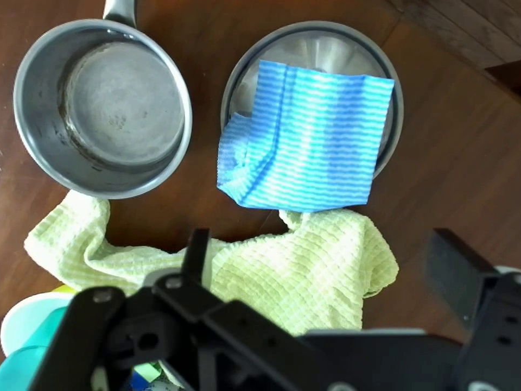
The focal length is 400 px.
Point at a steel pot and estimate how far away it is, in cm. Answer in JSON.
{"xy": [122, 102], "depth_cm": 41.8}
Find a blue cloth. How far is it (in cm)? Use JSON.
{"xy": [321, 140], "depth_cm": 37.5}
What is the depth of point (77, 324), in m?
0.097
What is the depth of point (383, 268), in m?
0.445
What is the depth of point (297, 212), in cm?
42.7
